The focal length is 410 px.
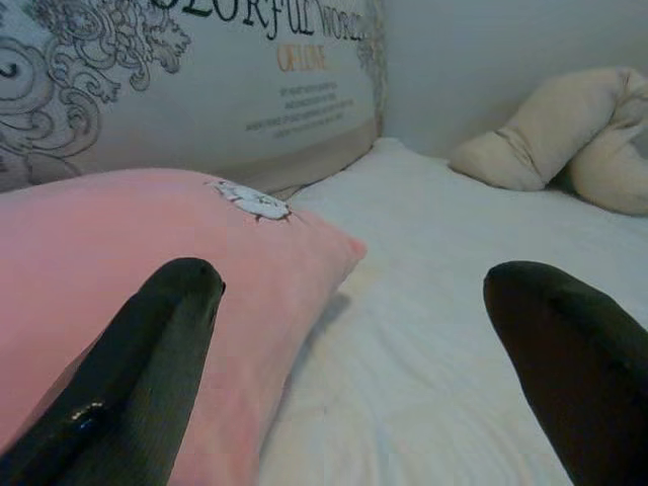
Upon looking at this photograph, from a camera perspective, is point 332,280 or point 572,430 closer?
point 572,430

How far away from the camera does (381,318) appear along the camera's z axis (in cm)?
43.0

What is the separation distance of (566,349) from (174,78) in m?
0.46

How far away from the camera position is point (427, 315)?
44.8 cm

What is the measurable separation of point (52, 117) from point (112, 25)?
0.342 feet

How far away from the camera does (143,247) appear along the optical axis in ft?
0.71

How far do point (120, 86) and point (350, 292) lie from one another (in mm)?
311

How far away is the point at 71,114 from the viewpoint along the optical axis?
0.35 meters

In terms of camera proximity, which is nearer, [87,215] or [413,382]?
[87,215]

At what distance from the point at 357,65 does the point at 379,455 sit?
0.83m

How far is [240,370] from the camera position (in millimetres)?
201

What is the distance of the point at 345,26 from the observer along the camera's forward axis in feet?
2.76

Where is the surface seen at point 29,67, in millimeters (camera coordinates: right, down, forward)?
(-223, -133, 313)

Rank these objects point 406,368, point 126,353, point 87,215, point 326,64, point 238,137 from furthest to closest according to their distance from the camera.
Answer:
1. point 326,64
2. point 238,137
3. point 406,368
4. point 87,215
5. point 126,353

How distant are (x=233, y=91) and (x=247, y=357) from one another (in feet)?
1.35

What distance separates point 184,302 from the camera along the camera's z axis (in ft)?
0.27

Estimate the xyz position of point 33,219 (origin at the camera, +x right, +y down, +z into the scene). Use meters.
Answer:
(-0.149, -0.011, 0.212)

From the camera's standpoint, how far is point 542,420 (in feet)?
0.27

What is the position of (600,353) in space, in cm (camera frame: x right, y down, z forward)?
(4.5, 1.8, 6.6)

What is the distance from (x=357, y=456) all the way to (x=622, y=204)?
0.95m

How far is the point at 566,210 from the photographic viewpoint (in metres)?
0.88

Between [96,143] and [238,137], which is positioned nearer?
[96,143]

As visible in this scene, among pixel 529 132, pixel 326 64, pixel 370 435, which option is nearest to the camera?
pixel 370 435
